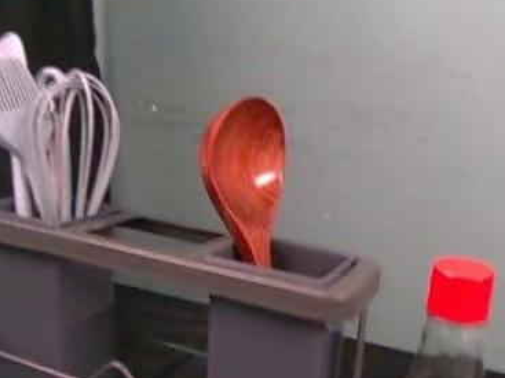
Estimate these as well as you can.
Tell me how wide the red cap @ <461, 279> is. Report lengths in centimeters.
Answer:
2.7
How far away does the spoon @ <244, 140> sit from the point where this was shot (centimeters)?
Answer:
28.3
